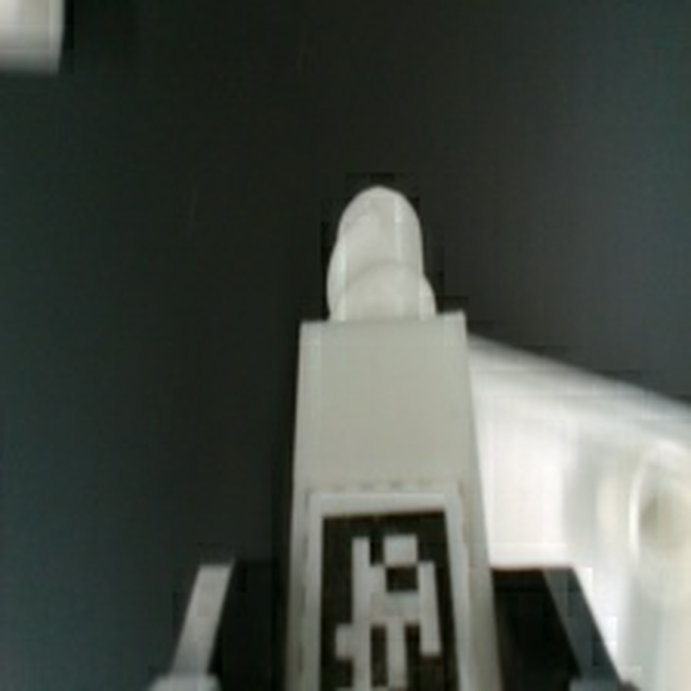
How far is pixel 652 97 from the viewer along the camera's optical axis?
23.0 cm

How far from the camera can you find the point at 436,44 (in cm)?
22.9

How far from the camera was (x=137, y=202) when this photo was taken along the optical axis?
22.7cm

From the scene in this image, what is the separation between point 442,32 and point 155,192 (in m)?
0.140

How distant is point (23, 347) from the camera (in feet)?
0.740

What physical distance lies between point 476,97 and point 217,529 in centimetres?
16.6

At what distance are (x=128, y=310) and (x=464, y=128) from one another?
16.4 centimetres

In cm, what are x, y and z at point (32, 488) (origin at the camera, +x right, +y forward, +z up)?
(-14.7, 22.6, -3.9)

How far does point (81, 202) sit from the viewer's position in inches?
8.91

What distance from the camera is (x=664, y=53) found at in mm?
230

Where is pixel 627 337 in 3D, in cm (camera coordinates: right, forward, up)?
(13.0, 22.9, 0.1)

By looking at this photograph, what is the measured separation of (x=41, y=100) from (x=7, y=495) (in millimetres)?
104

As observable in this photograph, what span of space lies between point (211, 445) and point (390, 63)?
131mm

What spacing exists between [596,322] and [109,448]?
22.9 centimetres

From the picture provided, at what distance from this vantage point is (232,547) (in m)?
0.228

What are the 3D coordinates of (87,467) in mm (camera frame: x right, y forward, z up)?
(-122, 227, -33)

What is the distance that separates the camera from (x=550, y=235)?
229 mm

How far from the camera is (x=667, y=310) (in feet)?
0.751
